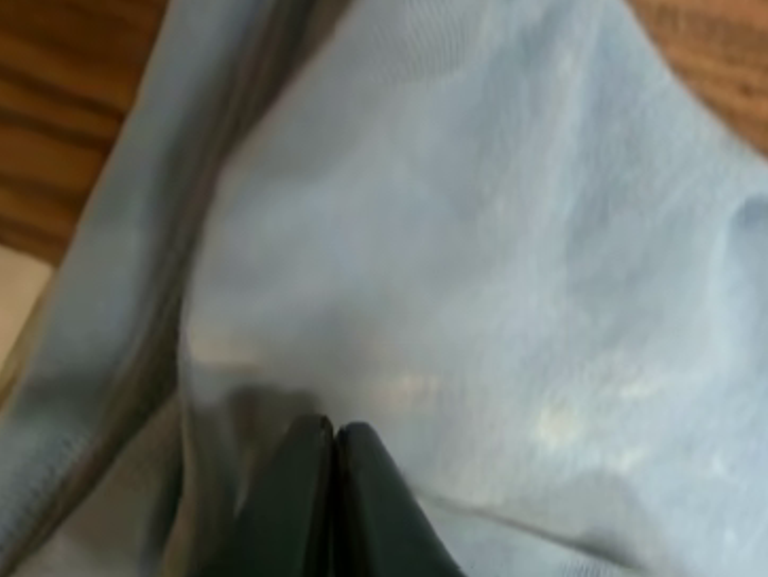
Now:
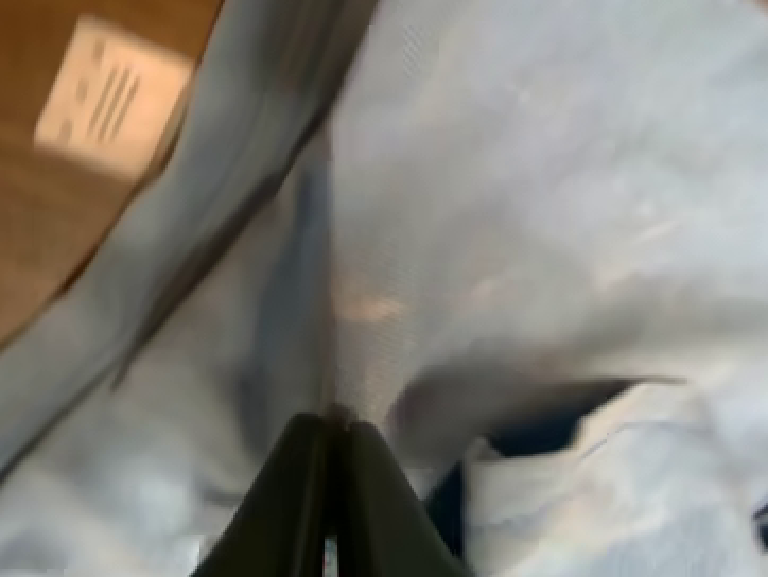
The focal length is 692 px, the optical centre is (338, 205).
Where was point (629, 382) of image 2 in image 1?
out of view
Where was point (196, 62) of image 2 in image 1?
[55, 265]
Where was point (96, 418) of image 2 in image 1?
out of view
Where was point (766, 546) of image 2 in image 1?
out of view
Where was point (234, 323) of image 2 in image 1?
out of view
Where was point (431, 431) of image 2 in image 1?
out of view
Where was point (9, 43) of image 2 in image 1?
out of view
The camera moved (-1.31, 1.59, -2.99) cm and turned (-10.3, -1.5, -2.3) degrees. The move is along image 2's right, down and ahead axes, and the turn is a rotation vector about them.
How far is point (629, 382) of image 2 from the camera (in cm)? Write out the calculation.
In image 1: out of view, so can't triangulate
Estimated depth ≈ 16.9 cm
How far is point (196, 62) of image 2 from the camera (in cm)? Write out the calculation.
In image 1: (55, 265)
Lens distortion: small
Without the rotation = (55, 265) rotated by (10.3, 1.5, 2.3) degrees = (76, 129)
Parallax in x = 76 - 196 = -120 px
Pixels from centre = 76 - 338 = -262 px
Depth = (focal length * move right - pixels from centre * move ahead) / parallax = (692 * (-1.31) - (-262) * (-2.99)) / (-120) = (-906.52 - 783.38) / (-120) = -1689.9 / (-120) = 14.1 cm
